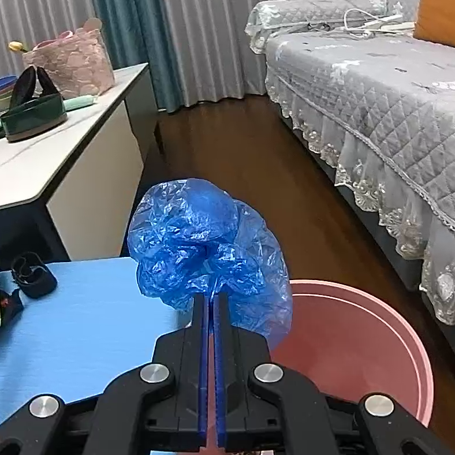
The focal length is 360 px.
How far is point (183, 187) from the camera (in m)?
0.150
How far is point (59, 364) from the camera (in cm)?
28.7
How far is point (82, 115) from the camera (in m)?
0.695
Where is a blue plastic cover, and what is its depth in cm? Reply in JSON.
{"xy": [195, 239], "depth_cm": 13.3}
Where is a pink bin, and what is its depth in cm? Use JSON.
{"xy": [352, 343], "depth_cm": 35.9}
